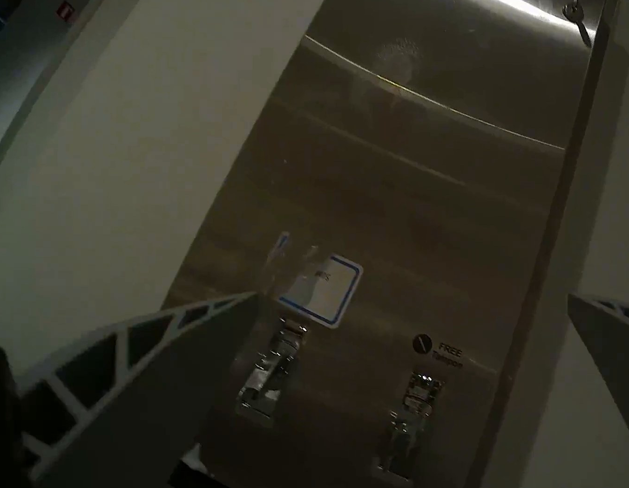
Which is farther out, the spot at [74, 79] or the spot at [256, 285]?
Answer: The spot at [74, 79].
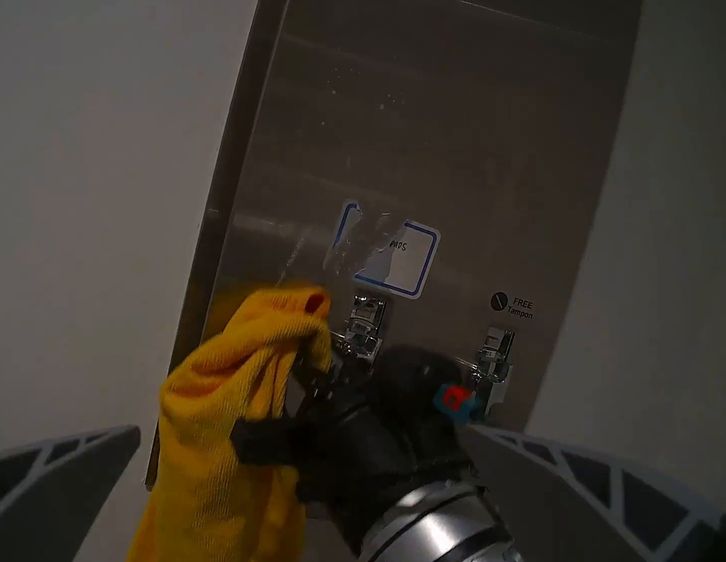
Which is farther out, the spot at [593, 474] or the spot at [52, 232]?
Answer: The spot at [52, 232].
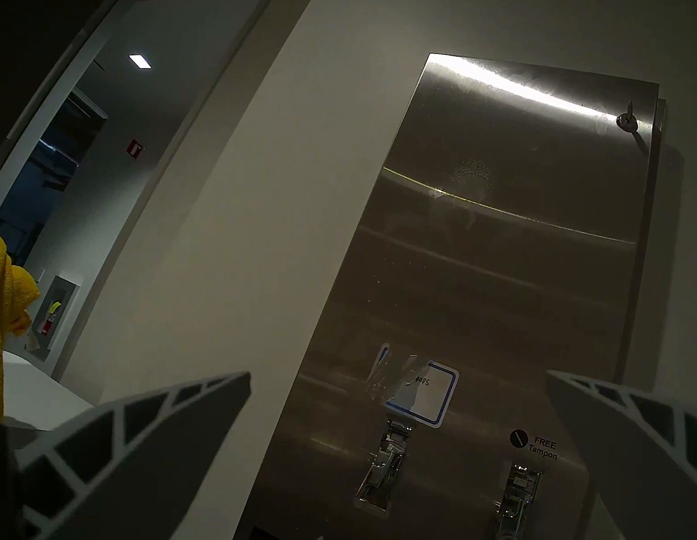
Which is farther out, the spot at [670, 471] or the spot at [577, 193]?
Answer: The spot at [577, 193].
